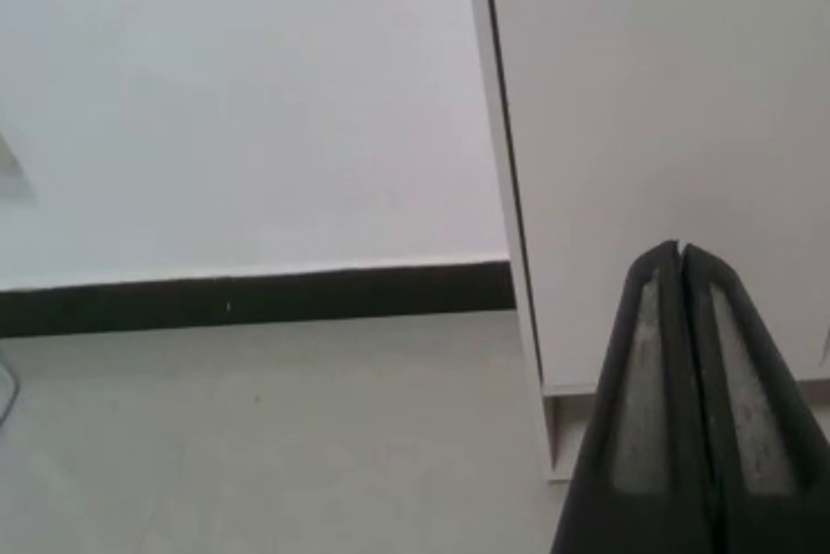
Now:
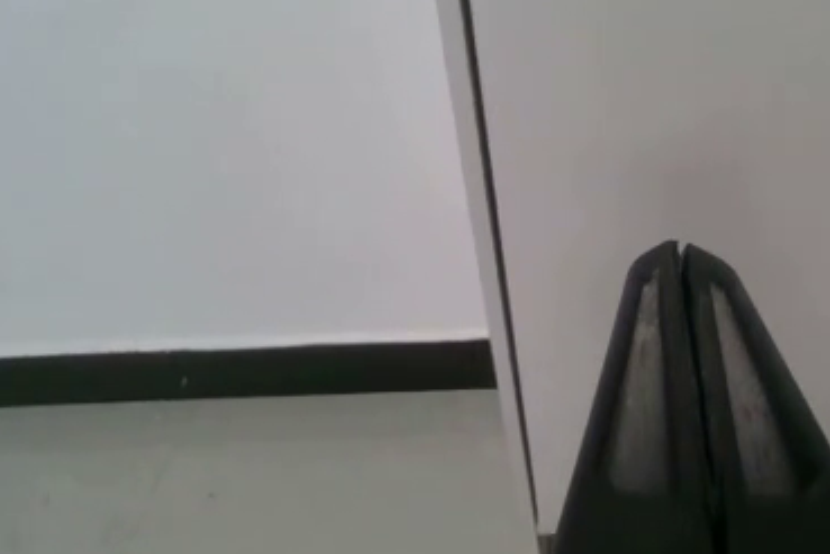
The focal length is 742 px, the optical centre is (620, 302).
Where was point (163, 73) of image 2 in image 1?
[220, 19]
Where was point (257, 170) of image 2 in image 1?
[298, 105]
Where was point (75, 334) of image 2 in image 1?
[135, 263]
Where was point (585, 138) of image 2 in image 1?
[580, 20]
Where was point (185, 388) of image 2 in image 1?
[230, 313]
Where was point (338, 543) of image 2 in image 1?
[373, 433]
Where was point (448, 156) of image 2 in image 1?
[462, 89]
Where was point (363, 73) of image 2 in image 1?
[389, 15]
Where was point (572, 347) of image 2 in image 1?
[573, 204]
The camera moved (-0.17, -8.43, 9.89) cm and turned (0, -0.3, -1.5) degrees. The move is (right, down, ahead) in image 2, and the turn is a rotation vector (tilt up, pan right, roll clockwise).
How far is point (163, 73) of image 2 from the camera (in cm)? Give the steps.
In image 1: (220, 19)
Lens distortion: small
Corrected for the turn = (220, 19) rotated by (0, 0.3, 1.5) degrees = (233, 9)
Disparity in x = 233 - 163 = 70 px
Pixels from centre = 233 - 620 = -387 px
Depth = (focal length · move right - pixels from centre · move ahead) / disparity = (742 · (-0.17) - (-387) · 9.89) / 70 = (-126.14 - (-3827.43)) / 70 = 3701.29 / 70 = 52.9 cm
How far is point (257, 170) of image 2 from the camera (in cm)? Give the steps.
In image 1: (298, 105)
Lens distortion: small
Corrected for the turn = (298, 105) rotated by (0, 0.3, 1.5) degrees = (308, 97)
Disparity in y = 97 - 170 = -73 px
Pixels from centre = 97 - 302 = -205 px
Depth = (focal length · move down - pixels from centre · move ahead) / disparity = (742 · (-8.43) - (-205) · 9.89) / (-73) = (-6255.06 - (-2027.45)) / (-73) = -4227.61 / (-73) = 57.9 cm
